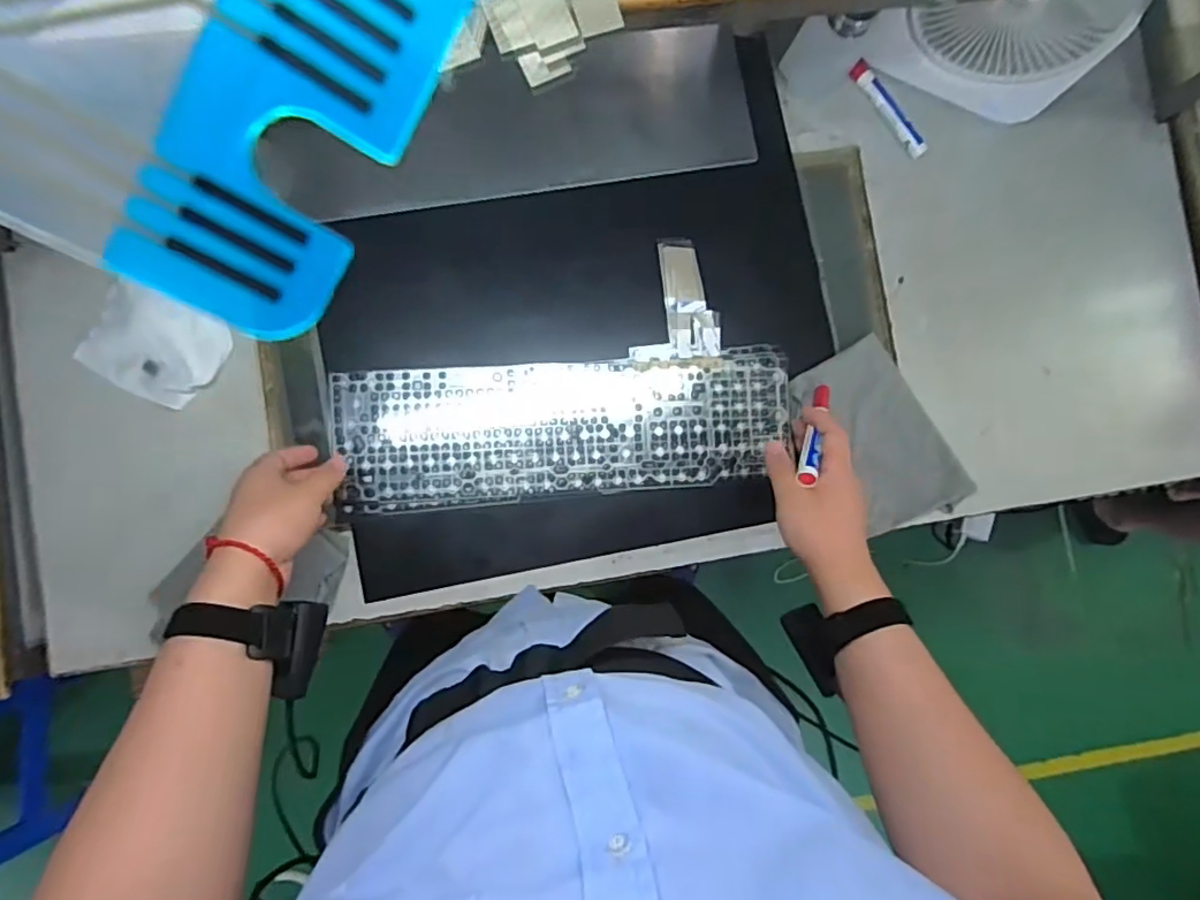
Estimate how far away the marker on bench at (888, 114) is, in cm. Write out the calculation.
Endpoints: (853, 64), (923, 154)
Physical size ≈ 11.4 cm
Size in pixels = √((923 − 853)² + (154 − 64)²) = 114 px
Focal length ≈ 660 px
Distance from the camera = focal length × physical size / size in pixels = 660 × 11.4 / 114 = 66.0 cm
